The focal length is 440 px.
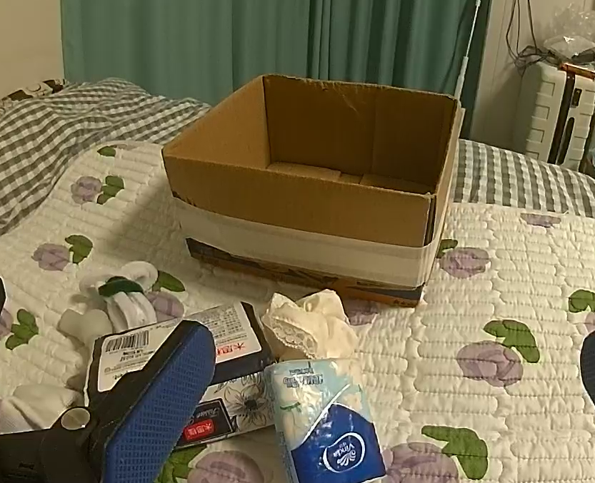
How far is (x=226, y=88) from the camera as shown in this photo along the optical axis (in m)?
1.38

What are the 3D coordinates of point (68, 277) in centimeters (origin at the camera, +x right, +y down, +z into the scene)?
(-19.6, 3.4, 33.5)

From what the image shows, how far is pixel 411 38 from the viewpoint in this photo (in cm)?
166.8

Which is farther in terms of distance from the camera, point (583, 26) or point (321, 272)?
point (583, 26)

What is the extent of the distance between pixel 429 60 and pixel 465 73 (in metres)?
0.17

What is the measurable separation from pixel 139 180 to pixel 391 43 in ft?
5.29

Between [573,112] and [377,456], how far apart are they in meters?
1.55

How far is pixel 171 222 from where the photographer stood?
0.39 metres

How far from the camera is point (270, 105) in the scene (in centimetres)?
41.5

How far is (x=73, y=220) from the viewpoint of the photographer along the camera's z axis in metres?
0.39

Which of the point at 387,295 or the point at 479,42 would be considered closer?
the point at 387,295

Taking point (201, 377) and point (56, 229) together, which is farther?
point (56, 229)

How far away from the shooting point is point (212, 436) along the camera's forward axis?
208 millimetres

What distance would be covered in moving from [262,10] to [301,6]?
29.4cm

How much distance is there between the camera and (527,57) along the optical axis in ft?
4.95

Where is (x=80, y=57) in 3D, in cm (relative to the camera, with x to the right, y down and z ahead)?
(-48.0, -36.1, 78.9)

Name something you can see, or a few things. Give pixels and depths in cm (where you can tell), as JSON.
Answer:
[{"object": "open cardboard box", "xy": [315, 178]}, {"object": "blue tissue pack", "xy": [326, 427], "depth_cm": 18.7}, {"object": "bed", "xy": [579, 292], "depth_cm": 28.6}]

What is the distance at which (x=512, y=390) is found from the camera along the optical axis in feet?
0.76
